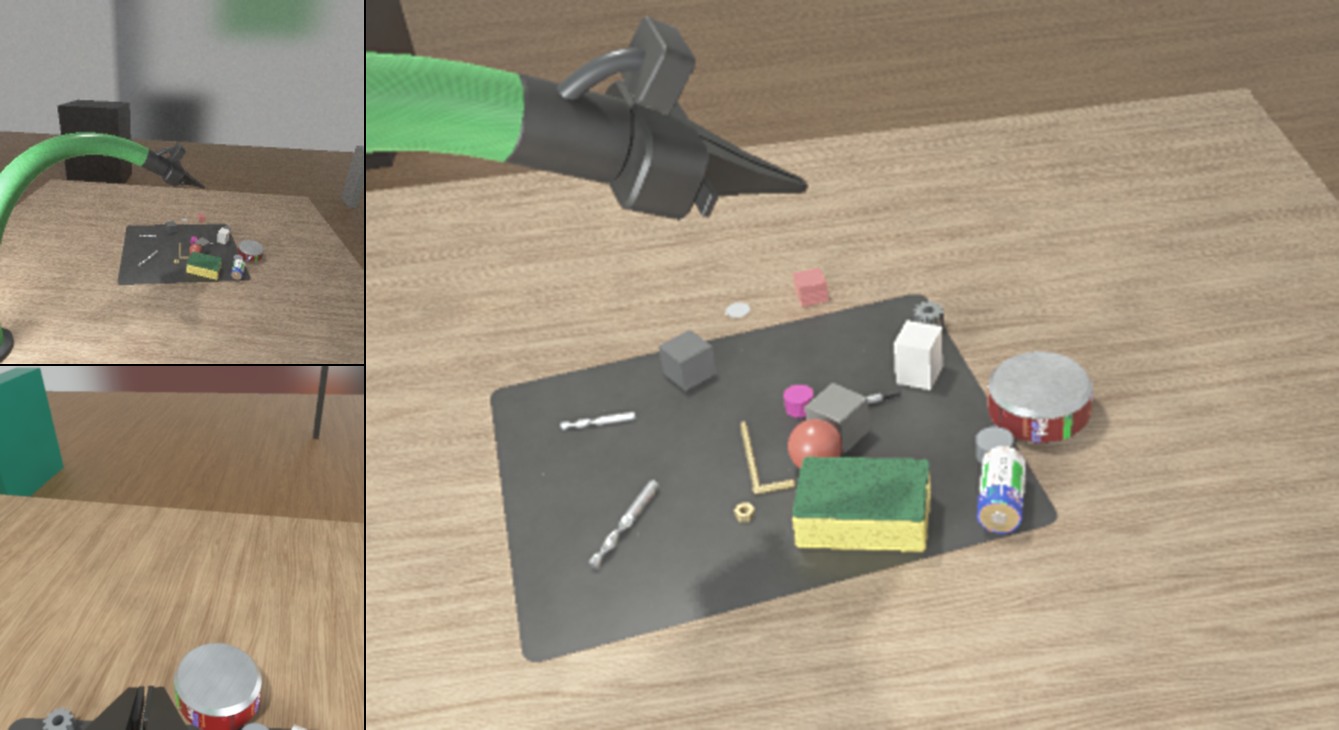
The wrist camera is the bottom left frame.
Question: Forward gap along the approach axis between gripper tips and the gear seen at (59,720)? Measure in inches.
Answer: about 9.8 in

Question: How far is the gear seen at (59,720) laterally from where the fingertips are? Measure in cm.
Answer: 10.2 cm to the left

